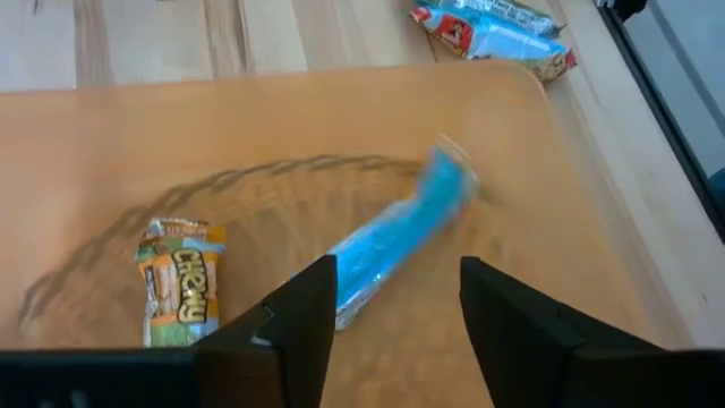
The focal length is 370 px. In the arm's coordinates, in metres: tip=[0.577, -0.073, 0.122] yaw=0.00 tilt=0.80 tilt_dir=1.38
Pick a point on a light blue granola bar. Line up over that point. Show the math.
Light blue granola bar: pixel (399, 240)
Spot straight below the gripper: (358, 312)
Gap right in the picture ≈ 0.018 m
Gap up in the picture ≈ 0.031 m
Picture right, in the arm's axes = (cos(yaw), sin(yaw)) = (cos(0.00), sin(0.00)) = (1.000, 0.000)
Picture up, in the arm's axes = (-sin(yaw), cos(yaw)) = (0.000, 1.000)
Move = gap right × picture right + gap up × picture up = 0.018 × (1.000, 0.000) + 0.031 × (0.000, 1.000) = (0.018, 0.031) m
New position = tip + move = (0.577, -0.073) + (0.018, 0.031) = (0.595, -0.042) m
Length of the move = √(0.018² + 0.031²) = 0.036 m
Lined up before moving (within 0.02 m)? 0.036 ≥ 0.02, so no
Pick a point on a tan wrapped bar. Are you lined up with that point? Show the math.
Tan wrapped bar: pixel (176, 278)
Spot straight below the gripper: (358, 312)
Gap right in the picture ≈ -0.080 m
Gap up in the picture ≈ 0.009 m
Picture right, in the arm's axes = (cos(yaw), sin(yaw)) = (cos(0.00), sin(0.00)) = (1.000, 0.000)
Picture up, in the arm's axes = (-sin(yaw), cos(yaw)) = (0.000, 1.000)
Move = gap right × picture right + gap up × picture up = -0.080 × (1.000, 0.000) + 0.009 × (0.000, 1.000) = (-0.080, 0.009) m
New position = tip + move = (0.577, -0.073) + (-0.080, 0.009) = (0.497, -0.064) m
Length of the move = √((-0.080)² + 0.009²) = 0.081 m
Lined up (within 0.02 m)? 0.081 ≥ 0.02, so no
